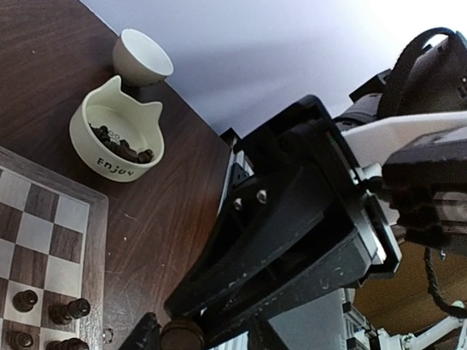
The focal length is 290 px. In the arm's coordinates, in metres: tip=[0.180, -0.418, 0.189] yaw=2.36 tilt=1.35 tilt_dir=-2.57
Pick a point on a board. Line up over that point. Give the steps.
Board: pixel (10, 228)
Spot straight below the gripper: (200, 327)
Error right in the picture ≈ -0.073 m
Error up in the picture ≈ 0.082 m
Picture right, in the arm's axes = (cos(yaw), sin(yaw)) = (cos(2.36), sin(2.36)) = (-0.710, 0.704)
Picture up, in the arm's axes = (-sin(yaw), cos(yaw)) = (-0.704, -0.710)
Move = error right × picture right + error up × picture up = -0.073 × (-0.710, 0.704) + 0.082 × (-0.704, -0.710) = (-0.006, -0.110) m
Goal = tip + move = (0.180, -0.418) + (-0.006, -0.110) = (0.174, -0.528) m
Distance to move = √((-0.006)² + (-0.110)²) = 0.110 m
Lined up already (within 0.02 m)? 0.110 ≥ 0.02, so no
